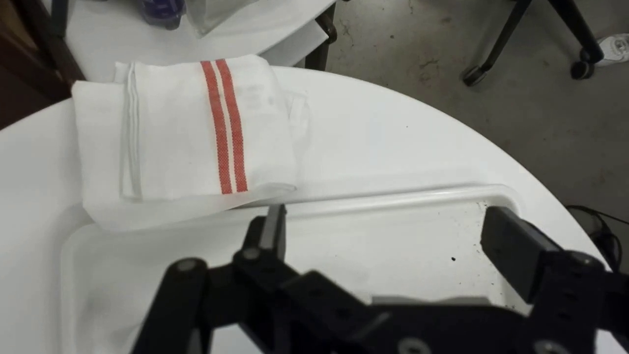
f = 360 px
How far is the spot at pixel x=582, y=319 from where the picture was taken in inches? Maybe 3.4 in.
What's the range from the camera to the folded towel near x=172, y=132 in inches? Around 12.8 in.
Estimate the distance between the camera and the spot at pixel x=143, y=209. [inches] Close to 12.3 in.
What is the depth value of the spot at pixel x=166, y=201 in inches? The camera is 12.4 in from the spot at pixel x=166, y=201.
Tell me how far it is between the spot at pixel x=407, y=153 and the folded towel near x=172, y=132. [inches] That's roughly 9.7 in.
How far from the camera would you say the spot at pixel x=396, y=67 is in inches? The spot at pixel x=396, y=67 sits about 51.9 in away.
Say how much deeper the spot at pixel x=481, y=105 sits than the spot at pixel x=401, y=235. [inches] It's 37.0 in deeper.
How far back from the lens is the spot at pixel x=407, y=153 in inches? Somewhere near 15.9 in.
